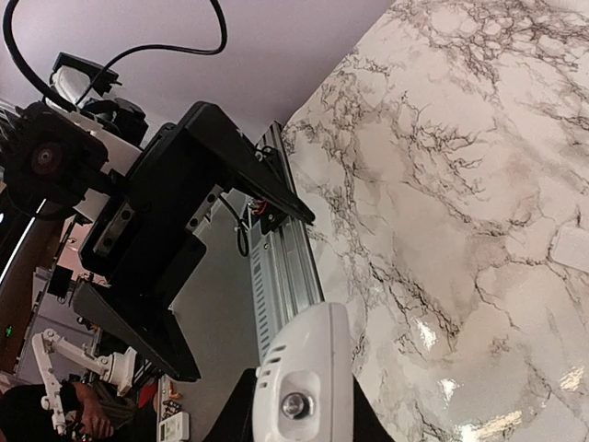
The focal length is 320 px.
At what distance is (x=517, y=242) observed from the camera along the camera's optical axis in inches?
7.73

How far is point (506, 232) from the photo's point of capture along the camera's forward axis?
0.207m

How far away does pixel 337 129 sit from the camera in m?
0.477

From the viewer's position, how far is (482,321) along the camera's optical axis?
19.6cm

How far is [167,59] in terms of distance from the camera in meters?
0.575

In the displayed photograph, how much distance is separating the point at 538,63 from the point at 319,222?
32.7cm

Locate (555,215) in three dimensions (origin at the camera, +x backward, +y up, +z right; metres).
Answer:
(-0.175, 0.003, 0.197)

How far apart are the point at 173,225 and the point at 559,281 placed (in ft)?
0.845

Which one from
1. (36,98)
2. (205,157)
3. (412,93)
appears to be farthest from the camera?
(36,98)

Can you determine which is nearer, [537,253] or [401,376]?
[537,253]

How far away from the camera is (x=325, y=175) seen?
0.453 metres

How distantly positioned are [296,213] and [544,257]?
0.185m

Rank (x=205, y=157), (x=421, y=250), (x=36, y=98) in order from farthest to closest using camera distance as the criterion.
1. (x=36, y=98)
2. (x=421, y=250)
3. (x=205, y=157)

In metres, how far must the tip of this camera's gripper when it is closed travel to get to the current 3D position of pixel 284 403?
0.048

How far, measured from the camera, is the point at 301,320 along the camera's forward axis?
0.203ft

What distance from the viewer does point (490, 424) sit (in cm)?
15.4

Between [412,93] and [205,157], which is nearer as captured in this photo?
[205,157]

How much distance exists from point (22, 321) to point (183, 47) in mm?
4492

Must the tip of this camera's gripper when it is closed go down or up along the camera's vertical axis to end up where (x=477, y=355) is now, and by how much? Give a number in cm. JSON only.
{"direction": "down", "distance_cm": 4.9}

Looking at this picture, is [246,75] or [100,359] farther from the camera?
[100,359]

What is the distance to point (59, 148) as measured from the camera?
4.33 inches

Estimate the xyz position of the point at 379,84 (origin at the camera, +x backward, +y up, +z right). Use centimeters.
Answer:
(-42.9, 19.9, 13.7)

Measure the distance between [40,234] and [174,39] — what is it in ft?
16.595

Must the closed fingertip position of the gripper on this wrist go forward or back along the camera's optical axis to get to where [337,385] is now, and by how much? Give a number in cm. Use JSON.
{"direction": "back", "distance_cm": 4.1}

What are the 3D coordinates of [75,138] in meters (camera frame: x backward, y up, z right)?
(-0.115, 0.035, -0.094)

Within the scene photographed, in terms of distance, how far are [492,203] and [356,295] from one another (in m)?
0.161

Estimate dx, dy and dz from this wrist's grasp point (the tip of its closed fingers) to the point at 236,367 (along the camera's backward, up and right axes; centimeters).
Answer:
(-33.9, -17.0, -7.8)
